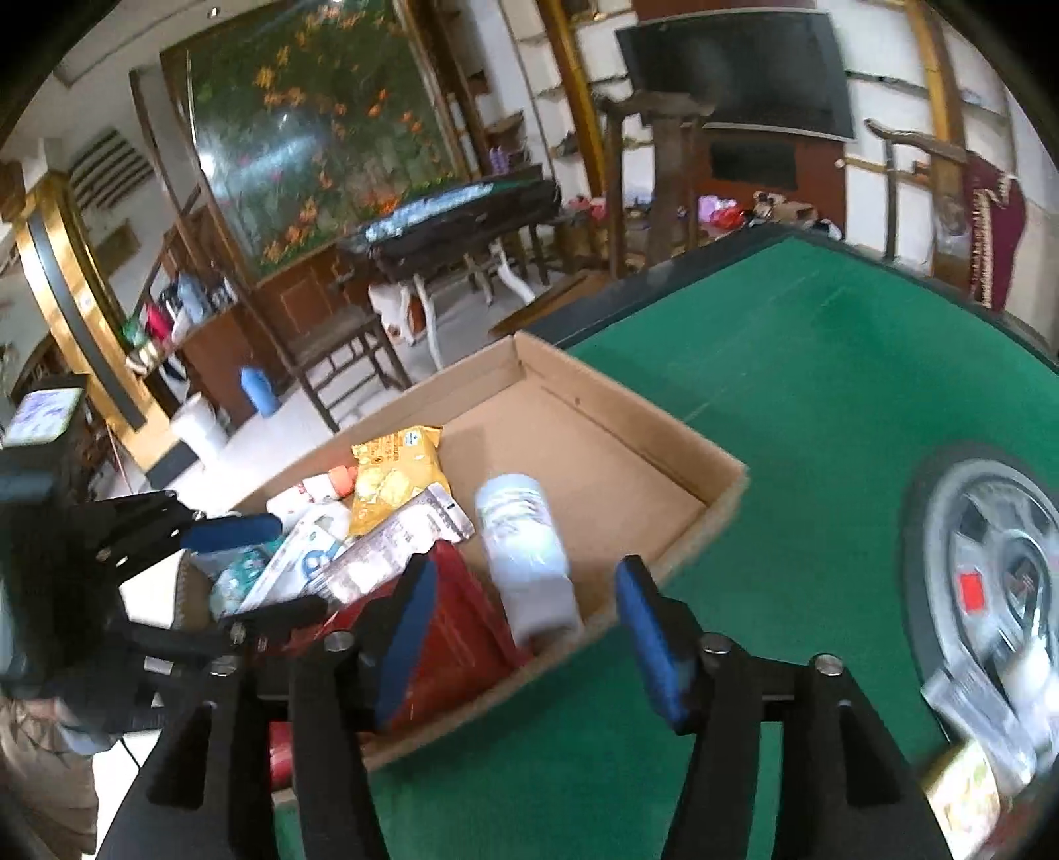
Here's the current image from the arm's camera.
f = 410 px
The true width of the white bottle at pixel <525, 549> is 3 centimeters.
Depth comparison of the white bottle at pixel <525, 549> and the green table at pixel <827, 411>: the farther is the green table.
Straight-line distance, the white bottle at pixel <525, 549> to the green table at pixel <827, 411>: 22 centimeters.
